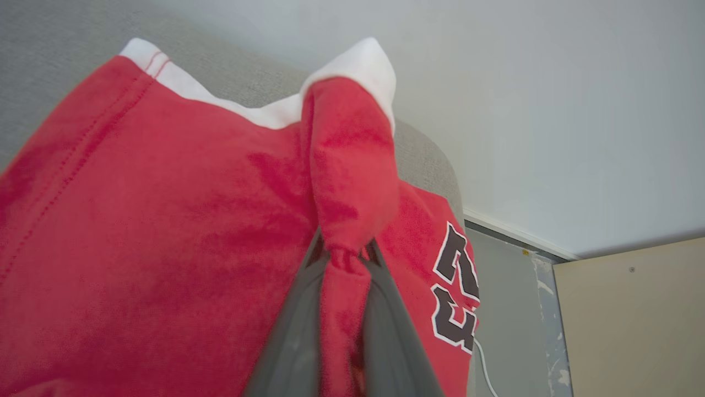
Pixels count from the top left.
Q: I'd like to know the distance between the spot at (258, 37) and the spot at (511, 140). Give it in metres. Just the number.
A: 0.397
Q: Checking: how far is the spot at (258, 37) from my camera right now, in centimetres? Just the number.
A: 34.2
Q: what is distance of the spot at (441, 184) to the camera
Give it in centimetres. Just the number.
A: 31.7
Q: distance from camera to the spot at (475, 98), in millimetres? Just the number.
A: 373
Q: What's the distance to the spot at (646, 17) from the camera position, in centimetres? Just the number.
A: 25.6
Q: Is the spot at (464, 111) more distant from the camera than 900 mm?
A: No
